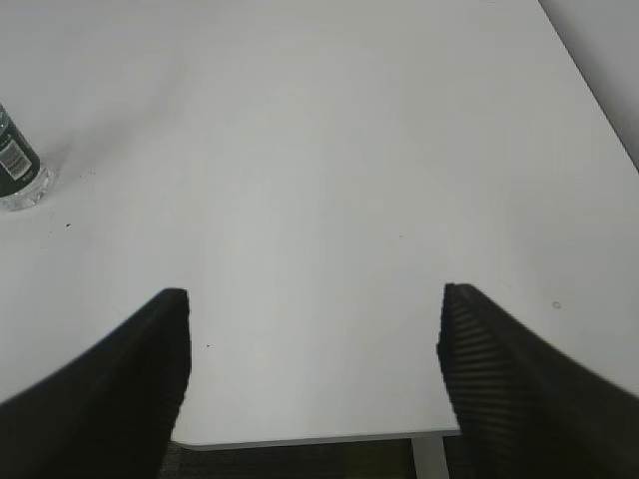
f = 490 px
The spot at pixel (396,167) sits 0.46 m from the camera.
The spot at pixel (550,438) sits 0.07 m from the camera.
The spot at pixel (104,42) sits 0.59 m from the camera.
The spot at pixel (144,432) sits 0.09 m from the camera.
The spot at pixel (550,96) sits 0.52 m from the camera.
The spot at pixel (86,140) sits 0.49 m from the camera.
